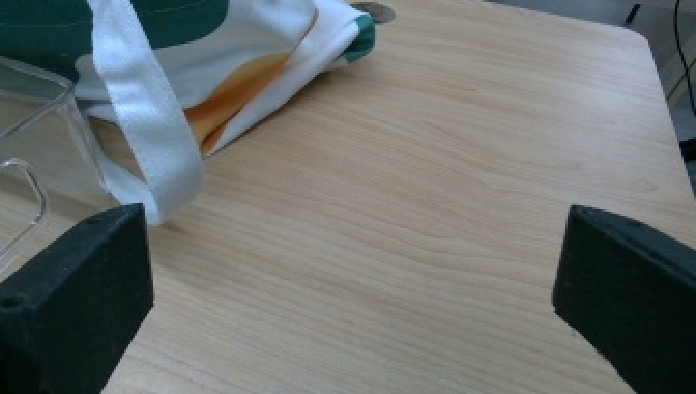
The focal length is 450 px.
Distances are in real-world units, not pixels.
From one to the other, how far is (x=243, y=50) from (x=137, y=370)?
16.8cm

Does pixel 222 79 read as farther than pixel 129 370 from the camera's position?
Yes

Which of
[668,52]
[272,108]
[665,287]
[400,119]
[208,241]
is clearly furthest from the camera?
[668,52]

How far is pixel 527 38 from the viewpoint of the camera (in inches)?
16.44

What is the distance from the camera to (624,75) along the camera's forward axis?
0.383 meters

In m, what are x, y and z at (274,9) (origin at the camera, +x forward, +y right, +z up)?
(0.247, -0.041, 0.105)

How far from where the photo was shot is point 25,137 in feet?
0.549

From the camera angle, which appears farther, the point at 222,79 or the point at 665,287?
the point at 222,79

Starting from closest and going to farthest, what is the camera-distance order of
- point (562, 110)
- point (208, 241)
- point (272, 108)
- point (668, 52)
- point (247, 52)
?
point (208, 241), point (247, 52), point (272, 108), point (562, 110), point (668, 52)

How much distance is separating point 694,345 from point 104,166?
0.773ft

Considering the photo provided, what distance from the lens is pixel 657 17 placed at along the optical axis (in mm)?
1405

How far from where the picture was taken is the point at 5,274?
0.652 feet

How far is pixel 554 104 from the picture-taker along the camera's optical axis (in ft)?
1.122

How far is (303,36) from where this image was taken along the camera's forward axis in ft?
0.905

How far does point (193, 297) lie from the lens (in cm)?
20.2

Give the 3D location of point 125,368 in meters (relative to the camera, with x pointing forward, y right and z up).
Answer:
(0.176, -0.090, -0.069)

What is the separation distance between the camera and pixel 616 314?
0.086 metres

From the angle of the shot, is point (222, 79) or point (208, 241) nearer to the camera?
point (208, 241)

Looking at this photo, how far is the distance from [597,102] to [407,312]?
246 millimetres

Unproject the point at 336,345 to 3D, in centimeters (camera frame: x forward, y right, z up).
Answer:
(19.4, -0.5, -6.3)

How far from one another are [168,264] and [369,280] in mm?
97

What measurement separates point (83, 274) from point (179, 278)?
5.92 inches

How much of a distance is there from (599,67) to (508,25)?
0.090 m
